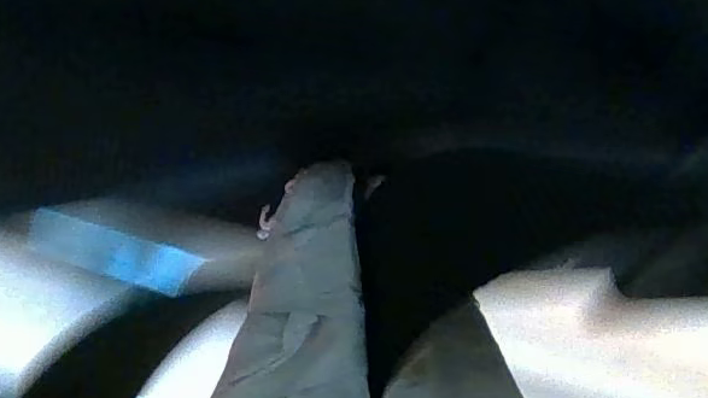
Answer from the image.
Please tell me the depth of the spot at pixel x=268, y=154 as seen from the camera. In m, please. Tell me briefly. Maybe 0.193 m.
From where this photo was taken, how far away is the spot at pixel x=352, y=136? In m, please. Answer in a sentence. The spot at pixel x=352, y=136 sits about 0.194 m away.
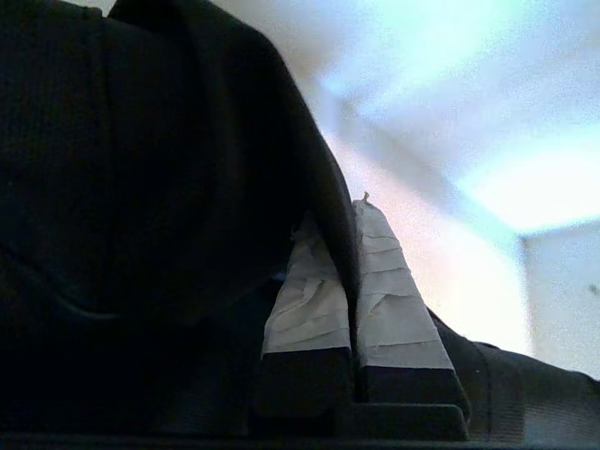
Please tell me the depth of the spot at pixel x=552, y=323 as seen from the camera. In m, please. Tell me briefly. Maybe 0.648 m.
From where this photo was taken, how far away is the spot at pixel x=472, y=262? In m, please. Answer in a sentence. The spot at pixel x=472, y=262 sits about 0.584 m away.
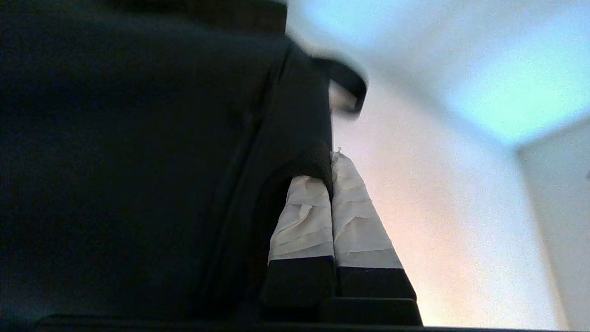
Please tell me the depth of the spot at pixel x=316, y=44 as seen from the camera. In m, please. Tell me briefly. Maybe 0.449 m.
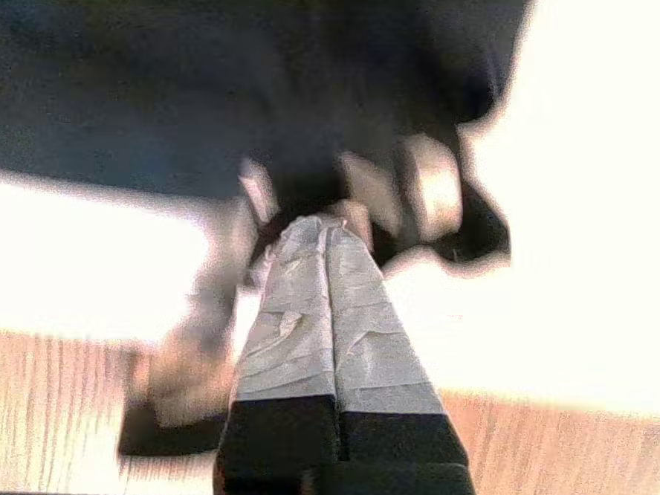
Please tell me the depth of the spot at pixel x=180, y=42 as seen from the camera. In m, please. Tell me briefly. Maybe 0.181 m.
